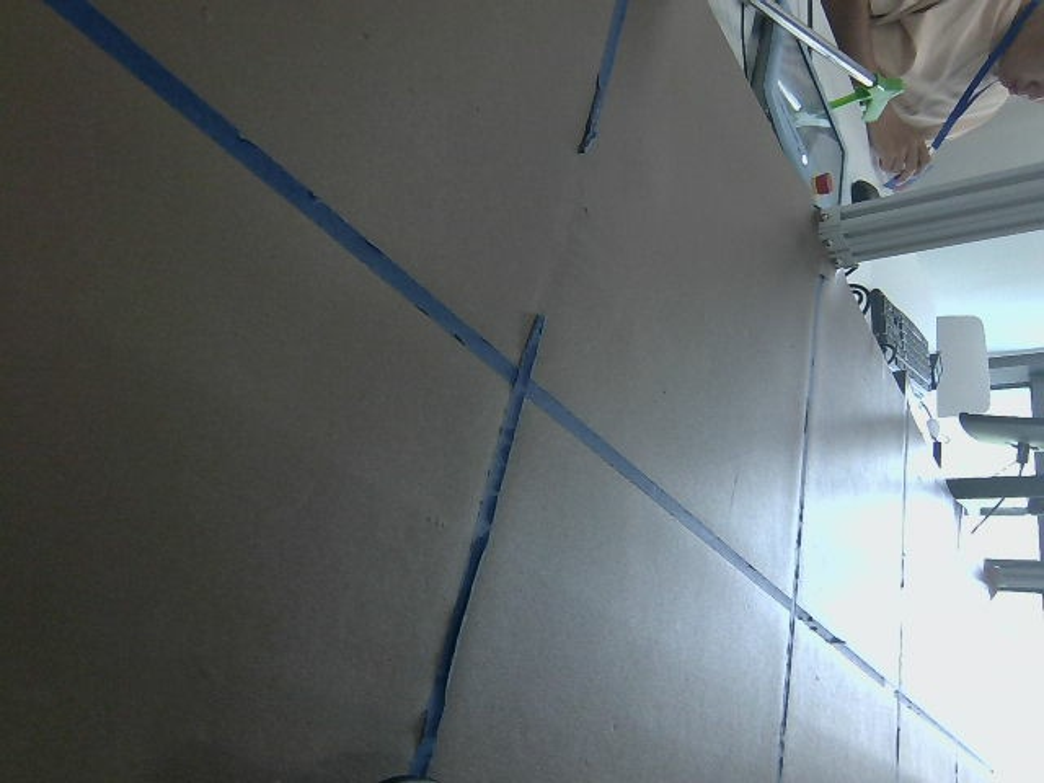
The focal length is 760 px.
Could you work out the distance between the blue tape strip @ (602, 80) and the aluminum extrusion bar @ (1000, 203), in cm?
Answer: 44.2 centimetres.
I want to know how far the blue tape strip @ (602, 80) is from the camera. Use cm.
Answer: 45.4 centimetres.
